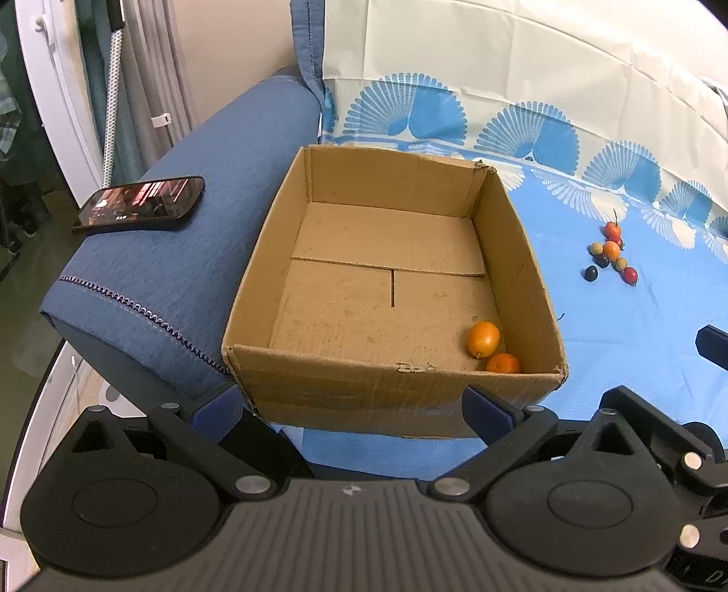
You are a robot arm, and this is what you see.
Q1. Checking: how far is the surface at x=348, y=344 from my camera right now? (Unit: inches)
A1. 14.1 in

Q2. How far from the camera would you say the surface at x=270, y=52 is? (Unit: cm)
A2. 71.5 cm

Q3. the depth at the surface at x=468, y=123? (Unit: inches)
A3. 24.6 in

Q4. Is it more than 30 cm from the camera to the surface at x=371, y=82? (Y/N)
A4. Y

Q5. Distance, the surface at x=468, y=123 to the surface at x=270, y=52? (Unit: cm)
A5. 56.7 cm

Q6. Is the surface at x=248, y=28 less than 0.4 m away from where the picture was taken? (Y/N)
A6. N

